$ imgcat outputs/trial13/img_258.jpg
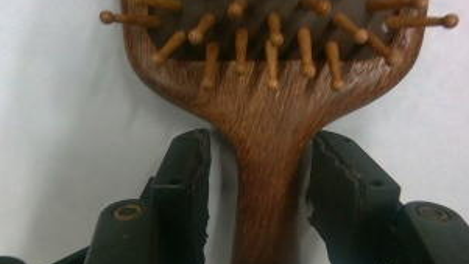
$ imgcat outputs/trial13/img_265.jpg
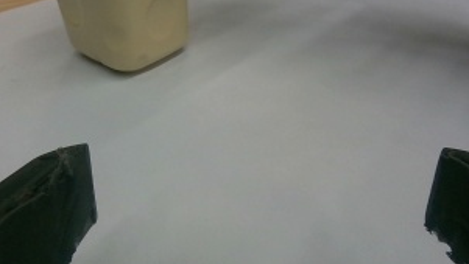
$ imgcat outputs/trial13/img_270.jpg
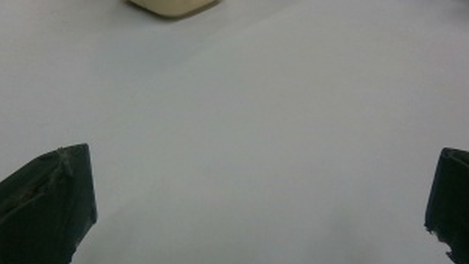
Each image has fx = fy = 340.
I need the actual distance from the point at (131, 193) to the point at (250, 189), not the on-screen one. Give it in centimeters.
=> They're about 5.7 cm apart.
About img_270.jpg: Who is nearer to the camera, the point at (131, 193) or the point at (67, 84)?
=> The point at (131, 193) is closer to the camera.
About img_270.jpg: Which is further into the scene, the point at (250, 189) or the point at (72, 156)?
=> The point at (250, 189).
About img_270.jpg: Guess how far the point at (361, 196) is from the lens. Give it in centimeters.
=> Estimated at 16.7 cm.
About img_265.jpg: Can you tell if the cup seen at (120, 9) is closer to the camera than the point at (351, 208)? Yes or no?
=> No
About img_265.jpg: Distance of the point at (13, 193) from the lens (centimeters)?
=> That's 6.3 cm.
